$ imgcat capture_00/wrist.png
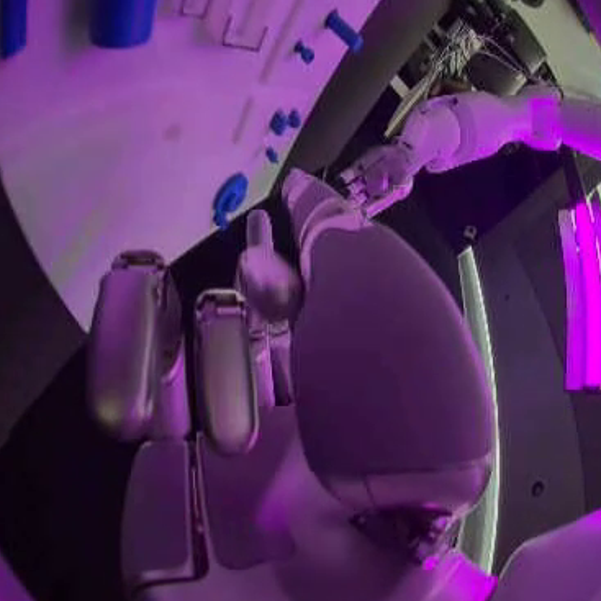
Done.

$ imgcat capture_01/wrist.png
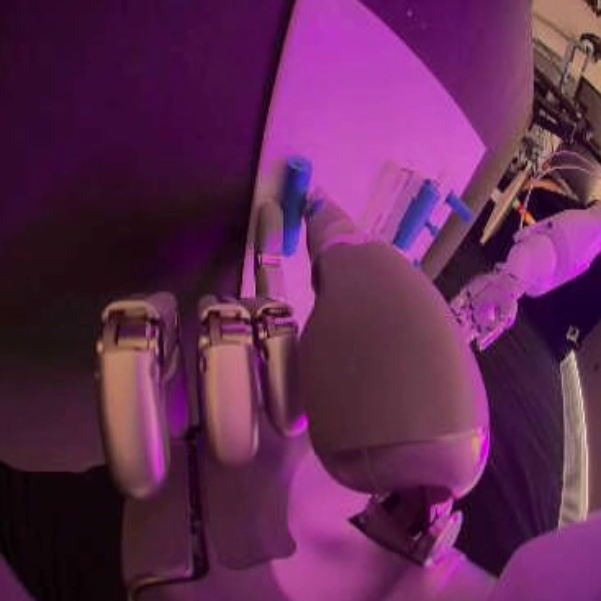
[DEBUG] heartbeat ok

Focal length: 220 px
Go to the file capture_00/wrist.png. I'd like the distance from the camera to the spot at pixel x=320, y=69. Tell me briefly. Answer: 23.0 centimetres or so.
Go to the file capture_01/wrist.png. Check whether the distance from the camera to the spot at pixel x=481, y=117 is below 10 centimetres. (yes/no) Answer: no
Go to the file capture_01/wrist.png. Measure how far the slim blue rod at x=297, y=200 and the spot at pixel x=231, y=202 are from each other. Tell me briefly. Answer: The distance is about 3.5 centimetres.
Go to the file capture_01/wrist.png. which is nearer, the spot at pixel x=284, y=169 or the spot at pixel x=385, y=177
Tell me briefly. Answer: That would be the spot at pixel x=284, y=169.
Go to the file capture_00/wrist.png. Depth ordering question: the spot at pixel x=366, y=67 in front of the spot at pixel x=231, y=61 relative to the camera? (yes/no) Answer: no
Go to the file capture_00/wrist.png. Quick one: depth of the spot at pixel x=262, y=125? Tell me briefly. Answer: 24.0 centimetres.
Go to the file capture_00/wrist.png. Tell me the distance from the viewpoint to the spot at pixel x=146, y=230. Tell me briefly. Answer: Close to 19.7 centimetres.
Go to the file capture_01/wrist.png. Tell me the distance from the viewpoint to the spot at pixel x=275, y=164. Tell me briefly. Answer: I'd estimate 10.7 centimetres.
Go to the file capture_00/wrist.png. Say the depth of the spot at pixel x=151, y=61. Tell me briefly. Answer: Roughly 8.4 centimetres.
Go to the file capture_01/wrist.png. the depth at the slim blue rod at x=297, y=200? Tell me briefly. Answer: Its depth is about 11.2 centimetres.
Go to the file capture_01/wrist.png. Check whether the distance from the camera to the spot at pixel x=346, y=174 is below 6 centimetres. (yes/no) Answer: no
